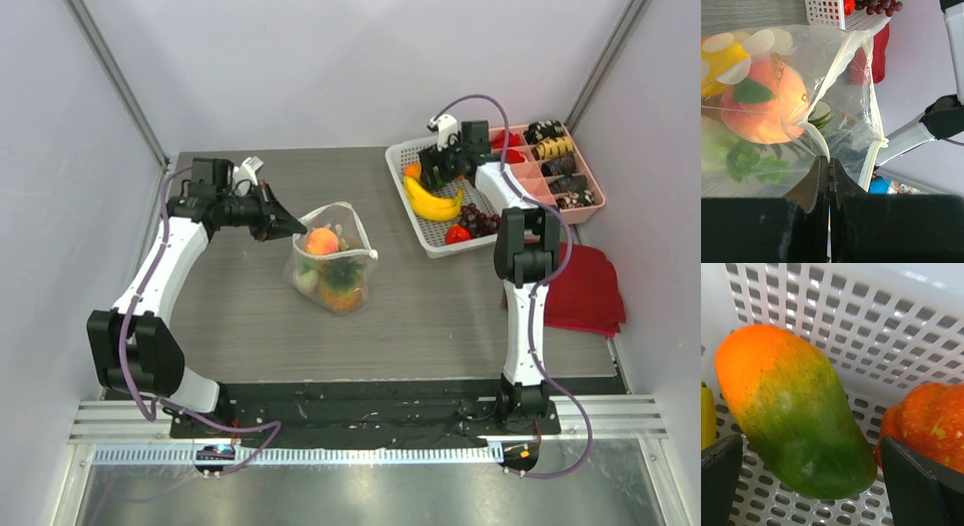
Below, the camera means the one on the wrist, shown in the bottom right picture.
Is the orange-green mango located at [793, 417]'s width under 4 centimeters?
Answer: No.
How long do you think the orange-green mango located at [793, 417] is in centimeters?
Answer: 11.0 centimeters.
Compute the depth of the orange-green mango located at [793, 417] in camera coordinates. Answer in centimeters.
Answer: 14.0 centimeters.
